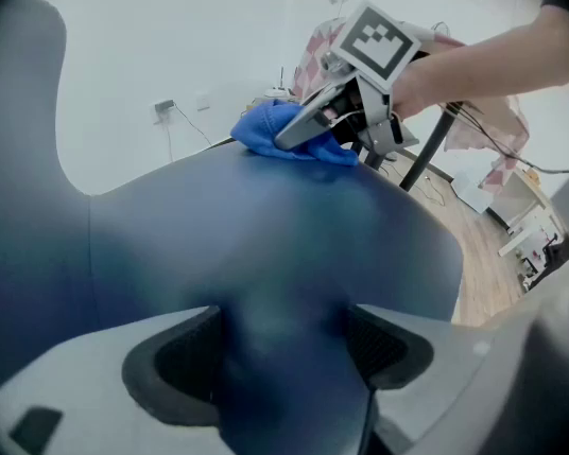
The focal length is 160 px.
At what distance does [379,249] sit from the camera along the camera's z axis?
138mm

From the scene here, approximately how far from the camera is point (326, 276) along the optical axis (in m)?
0.120

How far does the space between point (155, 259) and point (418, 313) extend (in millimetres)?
236

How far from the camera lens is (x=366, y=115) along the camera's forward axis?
0.419 ft

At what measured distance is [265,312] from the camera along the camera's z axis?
10.2cm

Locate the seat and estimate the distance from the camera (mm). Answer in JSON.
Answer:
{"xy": [276, 227], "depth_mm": 145}

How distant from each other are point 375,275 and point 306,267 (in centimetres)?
6.1

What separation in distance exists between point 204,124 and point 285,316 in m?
1.097

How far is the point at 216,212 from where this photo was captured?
151 mm

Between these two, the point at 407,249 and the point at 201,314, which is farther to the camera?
the point at 407,249

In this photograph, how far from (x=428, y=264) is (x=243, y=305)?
181 mm

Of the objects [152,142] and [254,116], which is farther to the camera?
[152,142]

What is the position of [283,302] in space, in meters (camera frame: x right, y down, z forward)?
(0.000, 0.053, 0.107)

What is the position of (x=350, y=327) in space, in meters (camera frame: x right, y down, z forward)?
(0.040, 0.060, 0.083)

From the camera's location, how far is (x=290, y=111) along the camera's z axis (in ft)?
0.569

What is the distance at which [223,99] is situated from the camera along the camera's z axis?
81.6 cm

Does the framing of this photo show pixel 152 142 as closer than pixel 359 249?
No

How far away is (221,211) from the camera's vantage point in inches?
5.99
